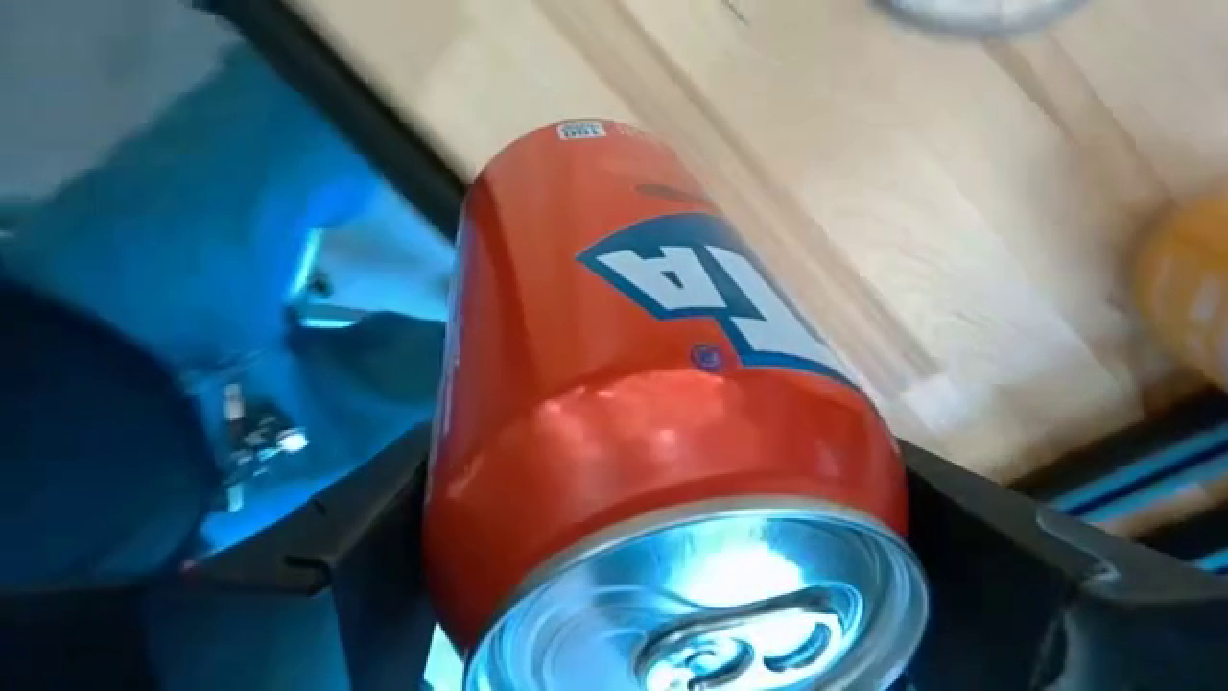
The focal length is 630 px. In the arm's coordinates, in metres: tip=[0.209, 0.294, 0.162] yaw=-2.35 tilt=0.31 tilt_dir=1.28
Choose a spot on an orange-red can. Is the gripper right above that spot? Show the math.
Orange-red can: at (634, 365)
Going straight down, the gripper lands at: (683, 458)
Error right in the picture: about -0.001 m
Error up in the picture: about 0.033 m
Picture right, in the arm's axes = (cos(yaw), sin(yaw)) = (cos(-2.35), sin(-2.35)) = (-0.703, -0.711)
Picture up, in the arm's axes = (-sin(yaw), cos(yaw)) = (0.711, -0.703)
Move = error right * picture right + error up * picture up = -0.001 * (-0.703, -0.711) + 0.033 * (0.711, -0.703) = (0.024, -0.022) m
Goal = tip + move = (0.209, 0.294) + (0.024, -0.022) = (0.233, 0.272) m
Distance to move = sqrt(0.024^2 + (-0.022)^2) = 0.033 m
Lined up (within 0.02 m)? 0.033 >= 0.02, so no
